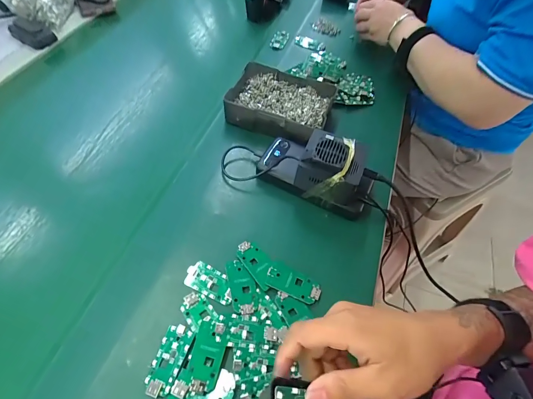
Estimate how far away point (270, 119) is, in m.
0.479
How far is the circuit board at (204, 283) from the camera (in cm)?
35.5
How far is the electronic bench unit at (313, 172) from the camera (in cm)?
41.3
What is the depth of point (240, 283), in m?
0.348
